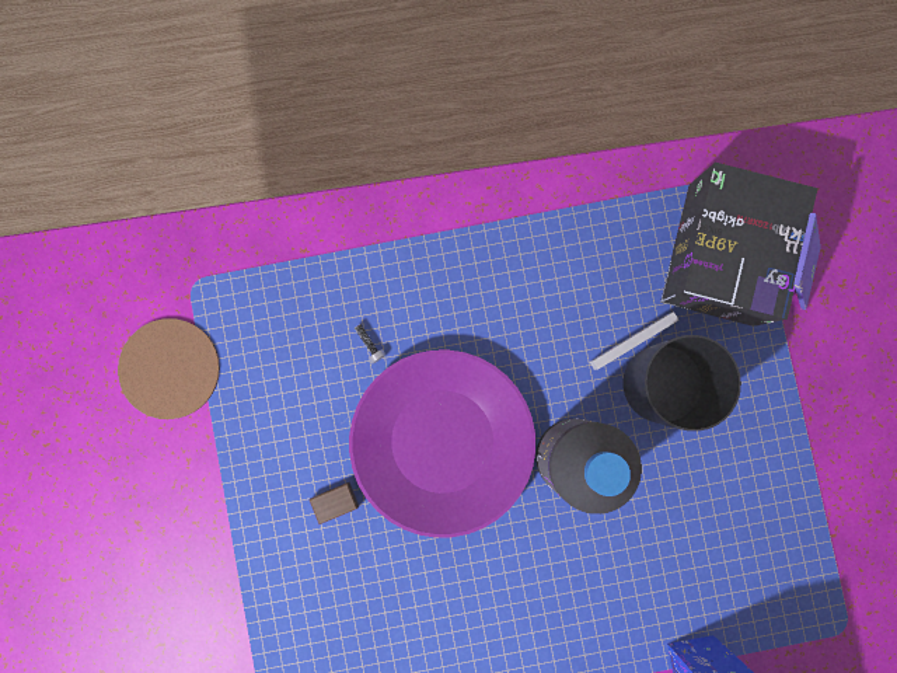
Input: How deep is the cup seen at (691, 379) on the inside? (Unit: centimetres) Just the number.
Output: 8.4
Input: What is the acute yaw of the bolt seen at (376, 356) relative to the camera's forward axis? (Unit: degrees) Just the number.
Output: 34
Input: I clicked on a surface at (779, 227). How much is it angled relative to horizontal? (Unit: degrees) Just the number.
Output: 0
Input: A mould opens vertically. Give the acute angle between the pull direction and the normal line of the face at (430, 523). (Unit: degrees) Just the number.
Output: 36
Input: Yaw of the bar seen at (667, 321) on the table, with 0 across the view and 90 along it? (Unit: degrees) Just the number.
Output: 31
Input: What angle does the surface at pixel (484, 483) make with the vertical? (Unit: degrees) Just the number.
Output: 64
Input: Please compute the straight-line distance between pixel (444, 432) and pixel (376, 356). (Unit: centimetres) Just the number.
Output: 9.0
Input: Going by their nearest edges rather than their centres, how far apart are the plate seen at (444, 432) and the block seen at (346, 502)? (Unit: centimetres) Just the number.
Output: 1.3
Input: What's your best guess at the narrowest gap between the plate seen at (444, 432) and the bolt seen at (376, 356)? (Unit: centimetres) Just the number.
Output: 1.5
